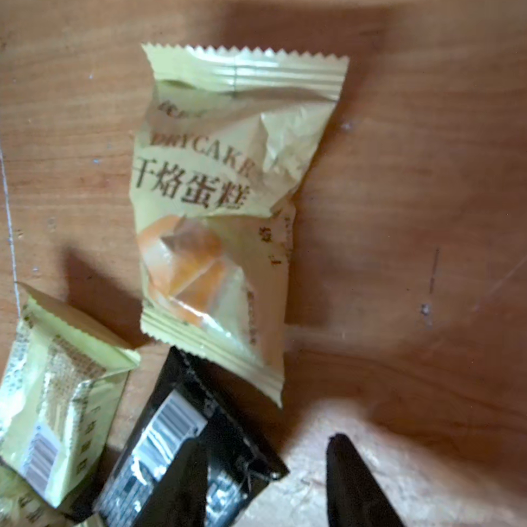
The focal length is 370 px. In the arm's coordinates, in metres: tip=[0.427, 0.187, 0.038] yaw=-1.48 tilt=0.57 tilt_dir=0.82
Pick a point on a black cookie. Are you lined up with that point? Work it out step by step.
Black cookie: at (162, 429)
Where the gripper would land: (294, 420)
Offset right in the picture ~ -0.041 m
Offset up in the picture ~ -0.005 m
Picture right, in the arm's axes = (cos(yaw), sin(yaw)) = (cos(-1.48), sin(-1.48)) = (0.091, -0.996)
Picture up, in the arm's axes = (-sin(yaw), cos(yaw)) = (0.996, 0.091)
Move = offset right * picture right + offset up * picture up = -0.041 * (0.091, -0.996) + (-0.005) * (0.996, 0.091) = (-0.009, 0.040) m
Target = tip + move = (0.427, 0.187) + (-0.009, 0.040) = (0.418, 0.227) m
Distance to move = sqrt((-0.009)**2 + 0.040**2) = 0.041 m
Lined up (within 0.02 m)? 0.041 >= 0.02, so no
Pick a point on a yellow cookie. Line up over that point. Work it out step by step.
Yellow cookie: at (217, 214)
Where the gripper would land: (294, 420)
Offset right in the picture ~ -0.010 m
Offset up in the picture ~ 0.058 m
Picture right, in the arm's axes = (cos(yaw), sin(yaw)) = (cos(-1.48), sin(-1.48)) = (0.091, -0.996)
Picture up, in the arm's axes = (-sin(yaw), cos(yaw)) = (0.996, 0.091)
Move = offset right * picture right + offset up * picture up = -0.010 * (0.091, -0.996) + 0.058 * (0.996, 0.091) = (0.057, 0.015) m
Target = tip + move = (0.427, 0.187) + (0.057, 0.015) = (0.484, 0.202) m
Distance to move = sqrt(0.057**2 + 0.015**2) = 0.059 m
Lined up already (within 0.02 m)? 0.059 >= 0.02, so no
